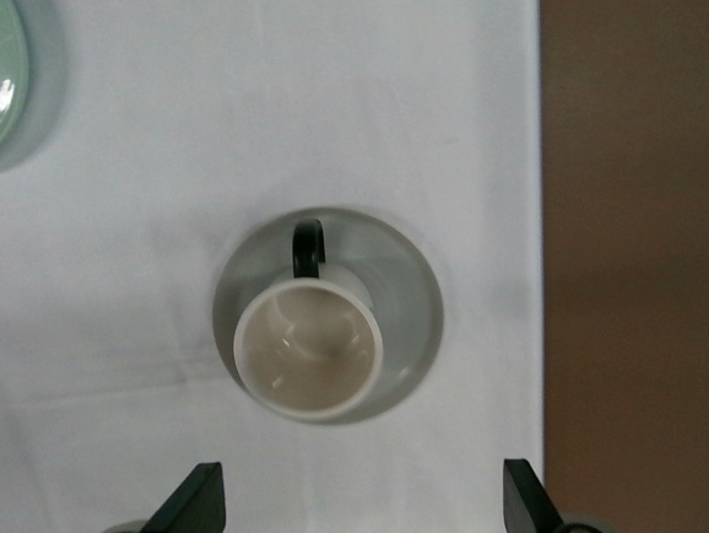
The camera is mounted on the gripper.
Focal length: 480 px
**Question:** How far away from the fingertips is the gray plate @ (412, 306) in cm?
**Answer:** 22.6

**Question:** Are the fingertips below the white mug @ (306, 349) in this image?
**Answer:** yes

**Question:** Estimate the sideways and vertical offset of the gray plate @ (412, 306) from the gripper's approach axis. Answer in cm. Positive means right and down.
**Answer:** [2.7, -2.6]

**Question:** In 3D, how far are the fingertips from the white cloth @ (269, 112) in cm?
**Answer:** 27.1

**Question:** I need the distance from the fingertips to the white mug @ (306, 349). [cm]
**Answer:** 23.0

